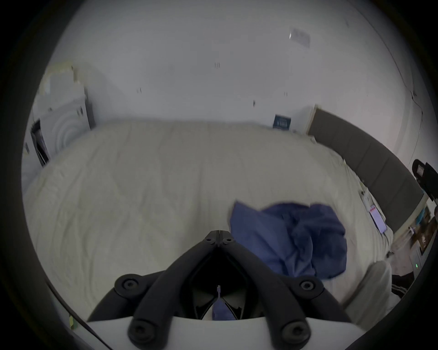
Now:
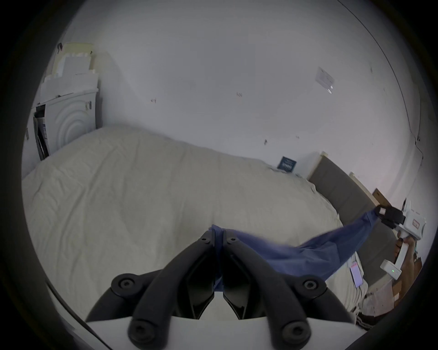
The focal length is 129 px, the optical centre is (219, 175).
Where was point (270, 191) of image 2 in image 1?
[265, 142]
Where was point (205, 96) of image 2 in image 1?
[185, 73]
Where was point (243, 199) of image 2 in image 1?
[236, 149]
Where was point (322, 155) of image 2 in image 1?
[316, 108]
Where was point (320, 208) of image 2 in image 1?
[323, 155]
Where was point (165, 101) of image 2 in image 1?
[149, 87]
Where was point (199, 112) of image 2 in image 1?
[182, 88]
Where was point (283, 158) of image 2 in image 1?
[276, 117]
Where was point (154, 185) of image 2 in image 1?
[145, 151]
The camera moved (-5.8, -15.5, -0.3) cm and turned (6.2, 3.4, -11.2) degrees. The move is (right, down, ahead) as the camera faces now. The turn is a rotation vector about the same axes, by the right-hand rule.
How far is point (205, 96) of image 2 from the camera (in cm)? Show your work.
Match in image 1: (185, 73)
Lens distortion: too large to triangulate
Depth by eye ≈ 84.4 cm
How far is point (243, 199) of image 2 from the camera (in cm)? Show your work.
Match in image 1: (236, 149)
Lens distortion: small
With the camera's turn undone = (236, 149) rotated by (-6.2, -3.4, 11.2) degrees = (231, 166)
Disparity in y = 166 − 199 = -33 px
Pixels from centre = 166 − 175 = -9 px
Depth = (focal length × move down − pixels from centre × move ahead) / disparity = (129 × (-15.5) − (-9) × (-0.3)) / (-33) = (-1999.5 − 2.7) / (-33) = -2002.2 / (-33) = 60.7 cm
